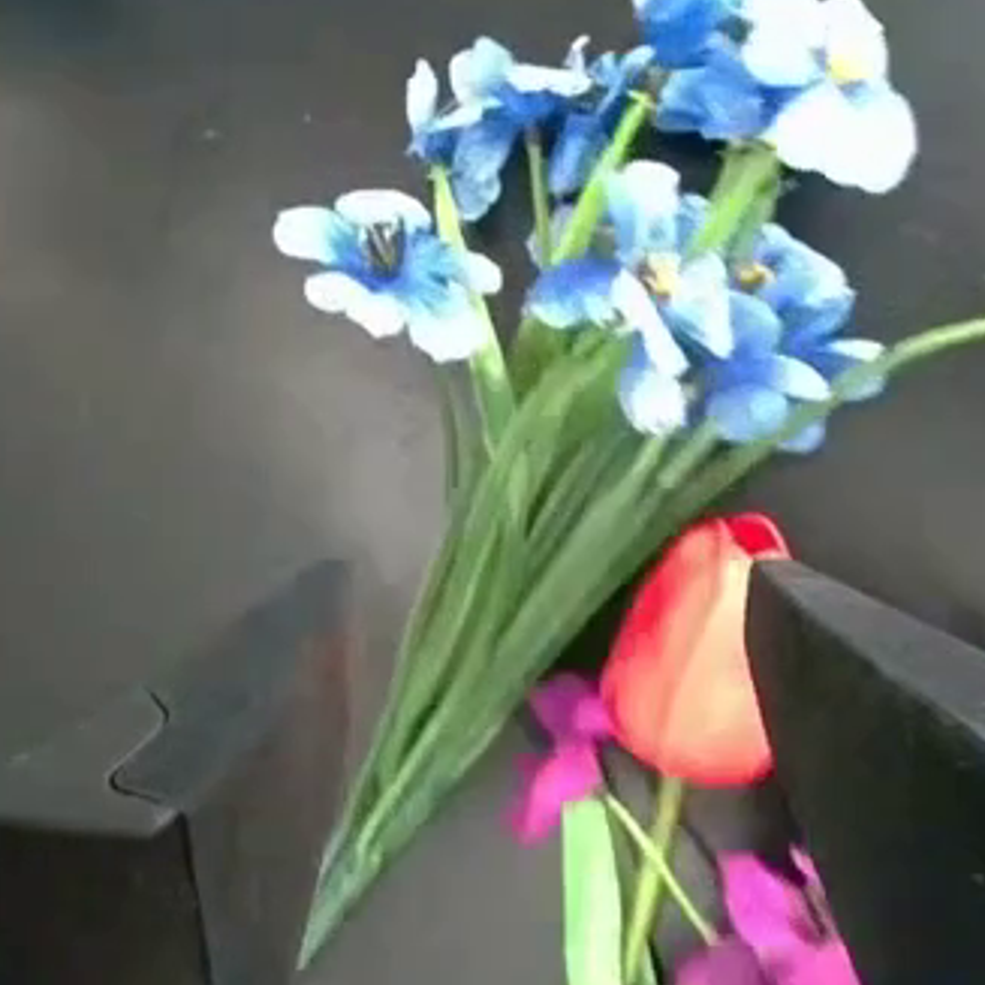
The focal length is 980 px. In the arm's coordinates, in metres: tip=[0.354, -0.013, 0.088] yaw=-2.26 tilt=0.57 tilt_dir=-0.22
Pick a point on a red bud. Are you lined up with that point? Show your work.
Red bud: at (688, 649)
Where the gripper would land: (649, 597)
Error right in the image ≈ 0.008 m
Error up in the image ≈ -0.009 m
Image right, in the arm's axes = (cos(yaw), sin(yaw)) = (cos(-2.26), sin(-2.26)) = (-0.636, -0.772)
Image up, in the arm's axes = (-sin(yaw), cos(yaw)) = (0.772, -0.636)
Move = error right × image right + error up × image up = 0.008 × (-0.636, -0.772) + (-0.009) × (0.772, -0.636) = (-0.012, 0.000) m
New position = tip + move = (0.354, -0.013) + (-0.012, 0.000) = (0.342, -0.013) m
Length of the move = √((-0.012)² + 0.000²) = 0.012 m
Lined up (within 0.02 m)? 0.012 < 0.02, so yes
